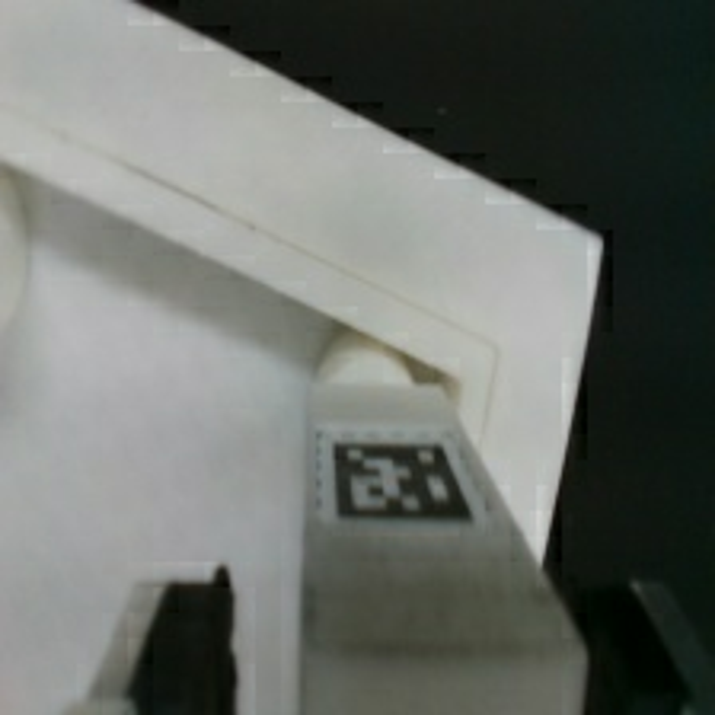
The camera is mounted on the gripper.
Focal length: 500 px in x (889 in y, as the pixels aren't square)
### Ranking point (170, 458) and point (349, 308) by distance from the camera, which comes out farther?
point (170, 458)

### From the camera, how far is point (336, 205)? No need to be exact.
about 117 mm

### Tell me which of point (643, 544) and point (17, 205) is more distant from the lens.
point (643, 544)

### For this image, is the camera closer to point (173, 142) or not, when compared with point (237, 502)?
yes

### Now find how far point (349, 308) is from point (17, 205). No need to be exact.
about 93 mm

